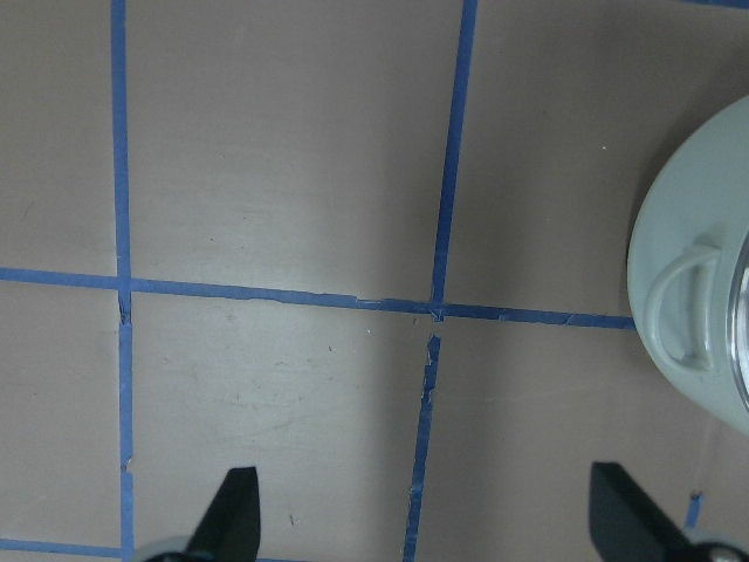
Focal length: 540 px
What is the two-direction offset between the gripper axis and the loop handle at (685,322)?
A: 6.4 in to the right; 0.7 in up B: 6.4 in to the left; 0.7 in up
A: 6.4 in to the right; 0.7 in up

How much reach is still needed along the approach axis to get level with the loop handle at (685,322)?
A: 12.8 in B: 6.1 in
B: 6.1 in

